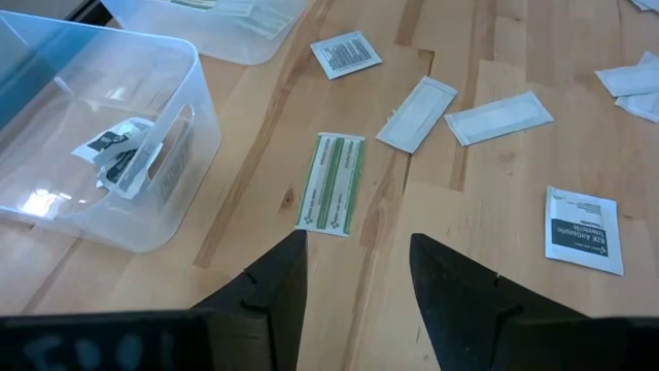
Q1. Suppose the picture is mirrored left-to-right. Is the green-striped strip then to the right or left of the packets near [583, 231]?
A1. Right.

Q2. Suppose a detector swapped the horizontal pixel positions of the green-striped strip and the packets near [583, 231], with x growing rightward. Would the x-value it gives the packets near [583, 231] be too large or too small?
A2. Too small.

